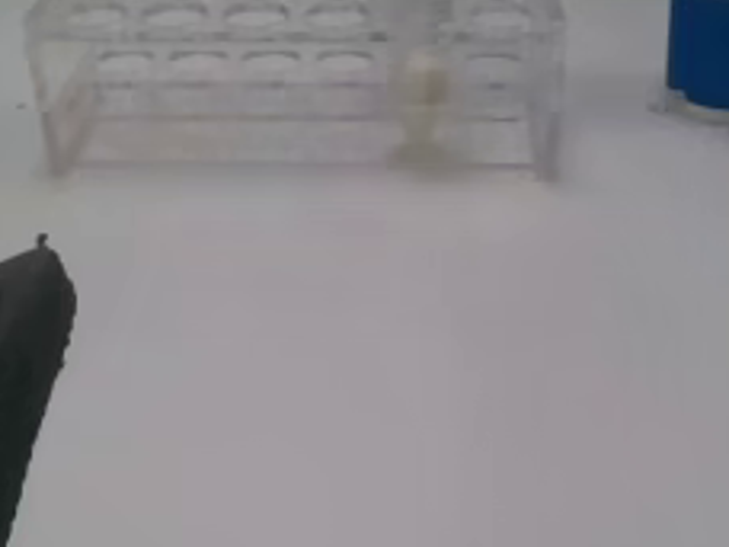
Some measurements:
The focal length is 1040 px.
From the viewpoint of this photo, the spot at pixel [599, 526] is 31.4 centimeters away.
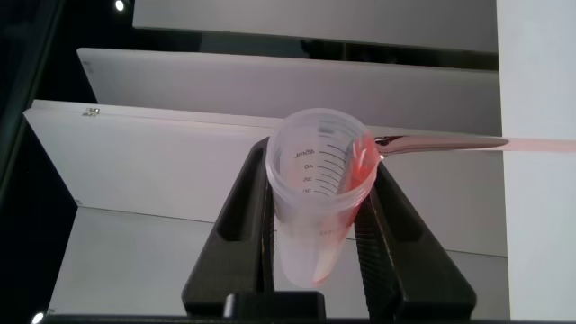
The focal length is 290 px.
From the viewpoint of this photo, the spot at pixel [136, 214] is 110.3 centimeters away.
